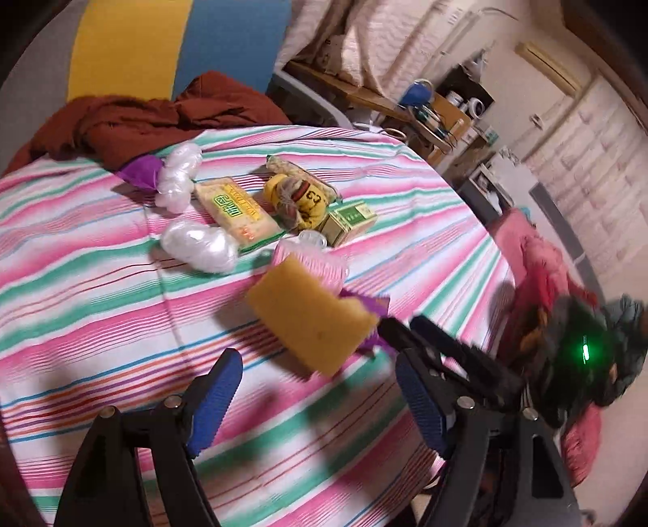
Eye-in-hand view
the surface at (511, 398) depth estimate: 129mm
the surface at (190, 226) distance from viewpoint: 165mm
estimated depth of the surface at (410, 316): 267mm
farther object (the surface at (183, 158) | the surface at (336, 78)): the surface at (336, 78)
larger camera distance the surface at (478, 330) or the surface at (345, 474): the surface at (478, 330)
